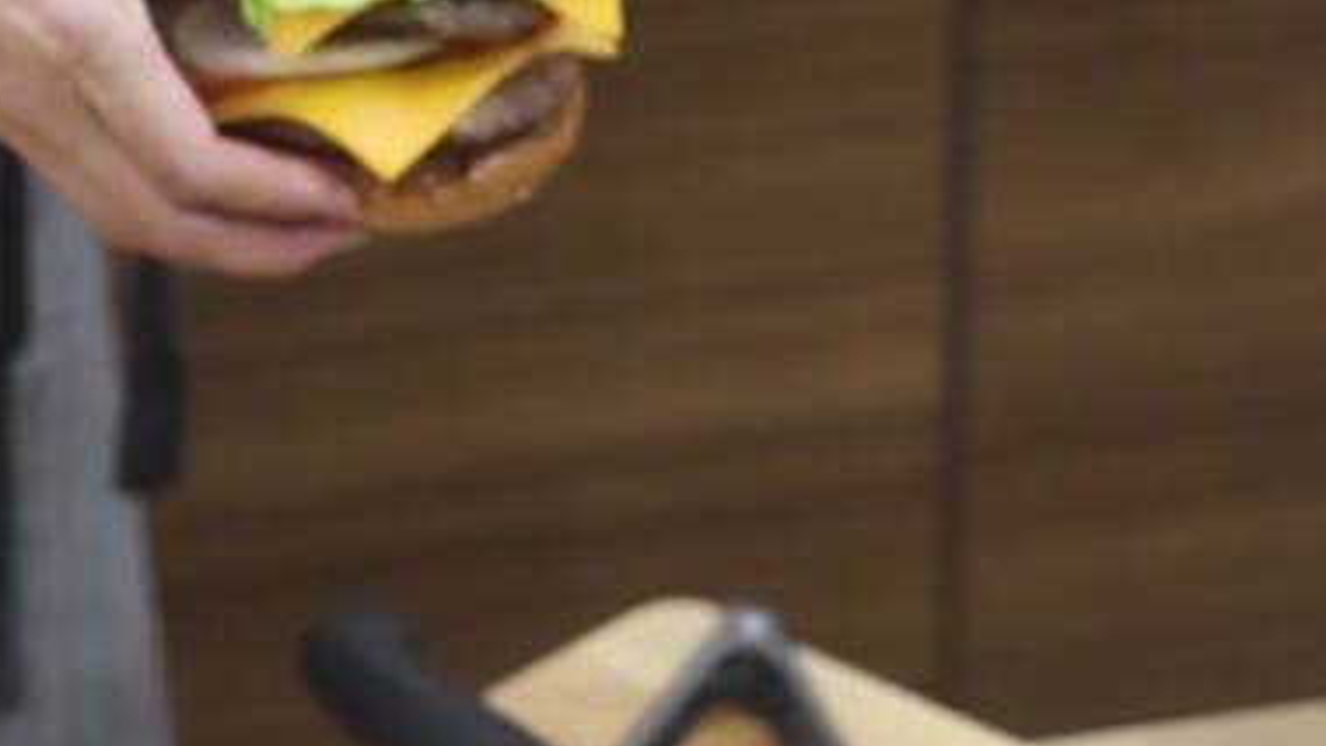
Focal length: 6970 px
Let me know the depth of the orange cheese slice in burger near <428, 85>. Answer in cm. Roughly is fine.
166 centimeters
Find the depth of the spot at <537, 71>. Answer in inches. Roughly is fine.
66 inches
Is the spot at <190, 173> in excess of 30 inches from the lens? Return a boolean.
True
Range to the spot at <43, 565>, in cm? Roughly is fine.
195 centimeters
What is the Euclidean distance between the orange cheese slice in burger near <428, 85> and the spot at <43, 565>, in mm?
337 millimeters
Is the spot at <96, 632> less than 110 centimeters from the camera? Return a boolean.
False
